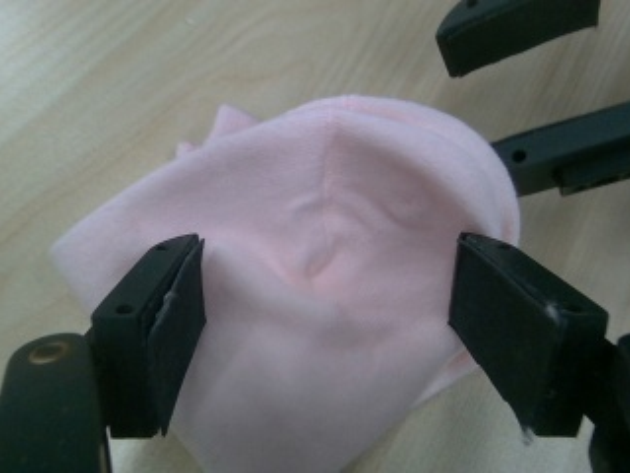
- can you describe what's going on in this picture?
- a soft, pale pink piece of fabric is bunched up on a light surface with a wood grain. black gripper fingers reach in on either side of it, and more dark parts show at the upper right.
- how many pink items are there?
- just one
- How far does the camera sit from the point @ (x=314, y=267)? Tell me briefly.
- It's 3.7 in away.
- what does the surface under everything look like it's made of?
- light wood or wood-look laminate
